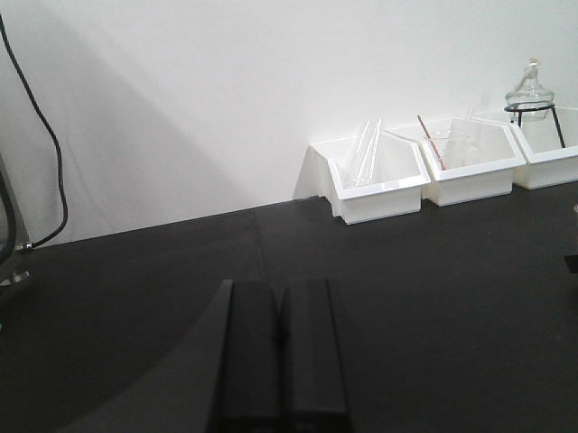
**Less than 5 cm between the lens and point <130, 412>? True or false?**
false

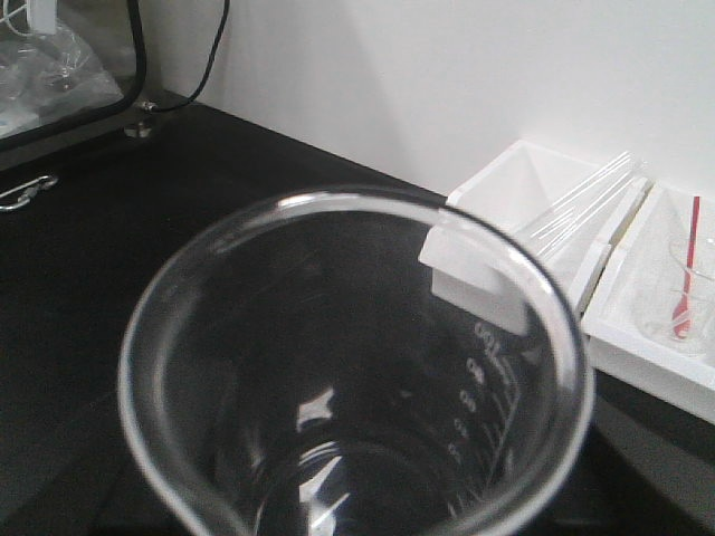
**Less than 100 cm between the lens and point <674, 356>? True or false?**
true

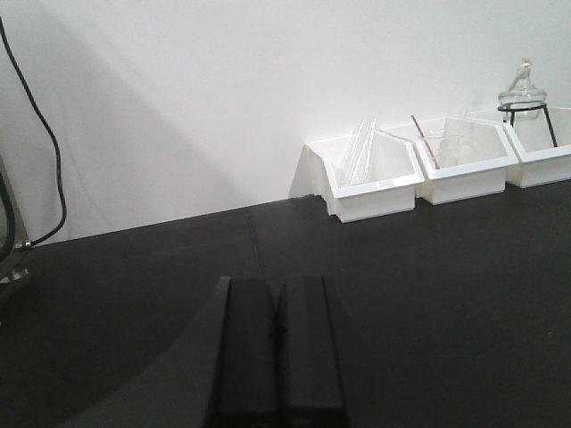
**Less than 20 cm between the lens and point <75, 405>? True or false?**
false

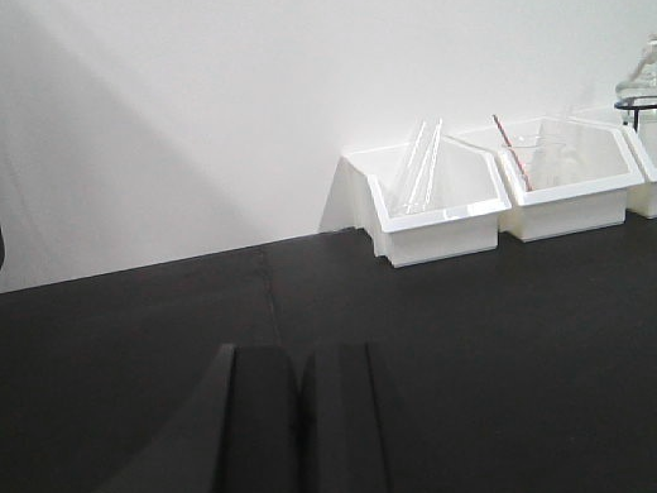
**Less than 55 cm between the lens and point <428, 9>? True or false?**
false

